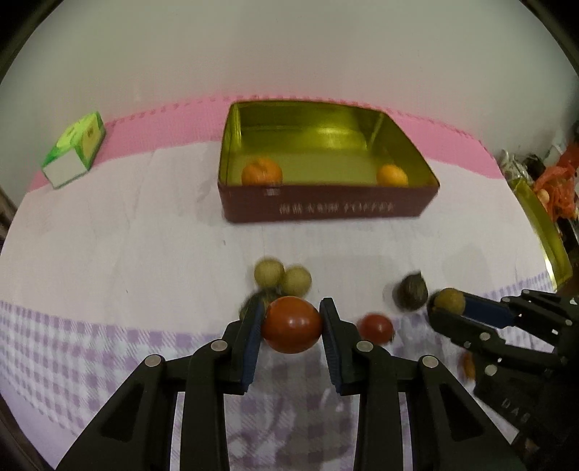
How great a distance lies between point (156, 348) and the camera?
14.5cm

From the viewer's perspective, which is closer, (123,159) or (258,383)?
(258,383)

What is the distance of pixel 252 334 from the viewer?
0.09 meters

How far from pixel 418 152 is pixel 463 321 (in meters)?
0.21

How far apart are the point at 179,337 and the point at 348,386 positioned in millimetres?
146

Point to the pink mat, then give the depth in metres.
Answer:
(163, 123), 0.301 metres

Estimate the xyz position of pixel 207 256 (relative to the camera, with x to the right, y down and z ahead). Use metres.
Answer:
(-0.076, 0.010, 0.192)

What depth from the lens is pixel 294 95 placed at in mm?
363

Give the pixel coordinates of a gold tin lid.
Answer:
(543,232)

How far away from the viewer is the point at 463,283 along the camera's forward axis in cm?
20.3

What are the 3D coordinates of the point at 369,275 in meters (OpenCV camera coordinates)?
(0.073, 0.028, 0.198)

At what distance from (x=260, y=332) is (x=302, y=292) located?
0.08m

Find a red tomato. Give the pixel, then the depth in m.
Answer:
(291,325), 0.102 m

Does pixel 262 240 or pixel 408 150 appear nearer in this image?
pixel 262 240

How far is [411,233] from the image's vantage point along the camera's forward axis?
22.8cm

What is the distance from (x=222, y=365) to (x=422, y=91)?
56.4 centimetres

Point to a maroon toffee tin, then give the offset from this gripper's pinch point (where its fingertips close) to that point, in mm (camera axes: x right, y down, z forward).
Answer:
(325, 208), offset (33, -69, 76)

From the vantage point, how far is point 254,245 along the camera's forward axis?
202 millimetres

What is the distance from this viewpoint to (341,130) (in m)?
0.32

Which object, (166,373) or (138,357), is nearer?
(166,373)

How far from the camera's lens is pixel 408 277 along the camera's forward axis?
17.6 cm
